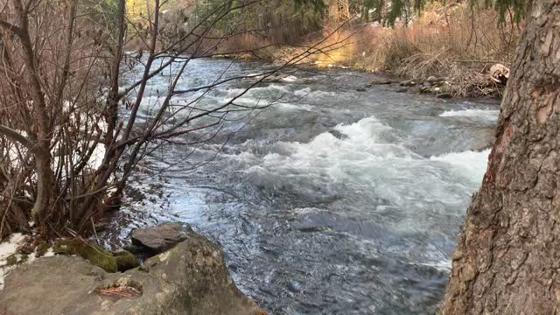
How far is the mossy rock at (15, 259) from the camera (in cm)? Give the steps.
Edge pixels: (6, 260), (28, 257)
True span ≈ 14.4 cm
Apparent span = √((28 - 6)² + (260 - 257)²) = 22 px
Focal length ≈ 470 px
Depth = focal length × true span / apparent span = 470 × 14.4 / 22 = 307.6 cm
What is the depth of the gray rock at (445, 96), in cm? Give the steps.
Edge pixels: (436, 96), (453, 96)
True span ≈ 36.7 cm
Apparent span = 453 - 436 = 17 px
Depth = focal length × true span / apparent span = 470 × 36.7 / 17 = 1014.6 cm
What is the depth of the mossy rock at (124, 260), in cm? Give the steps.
Edge pixels: (115, 261), (140, 261)
True span ≈ 17.8 cm
Apparent span = 140 - 115 = 25 px
Depth = focal length × true span / apparent span = 470 × 17.8 / 25 = 334.6 cm
